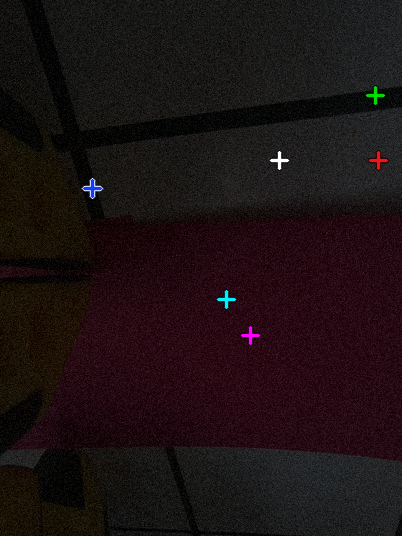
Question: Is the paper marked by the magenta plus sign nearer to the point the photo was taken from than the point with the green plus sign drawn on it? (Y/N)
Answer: N.

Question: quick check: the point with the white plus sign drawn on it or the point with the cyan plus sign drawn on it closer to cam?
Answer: The point with the white plus sign drawn on it.

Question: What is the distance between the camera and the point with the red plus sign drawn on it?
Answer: Approximately 7.4 cm.

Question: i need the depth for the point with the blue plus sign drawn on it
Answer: Approximately 8.4 cm.

